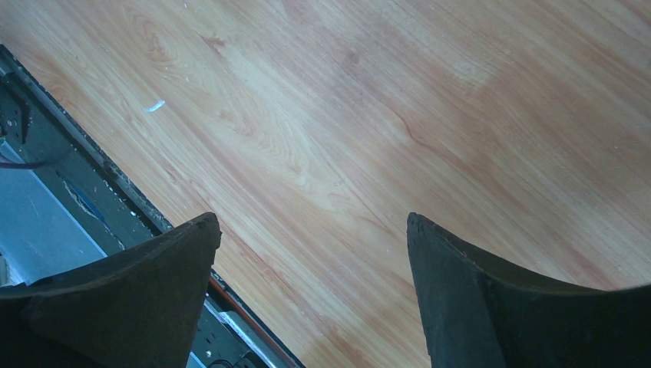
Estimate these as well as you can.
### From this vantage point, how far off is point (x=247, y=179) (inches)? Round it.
11

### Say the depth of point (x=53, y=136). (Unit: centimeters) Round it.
41

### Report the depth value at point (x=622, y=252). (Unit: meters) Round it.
0.16

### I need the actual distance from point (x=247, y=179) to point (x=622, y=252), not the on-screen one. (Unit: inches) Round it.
10

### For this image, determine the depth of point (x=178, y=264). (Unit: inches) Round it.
4

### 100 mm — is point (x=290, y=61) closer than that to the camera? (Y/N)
N

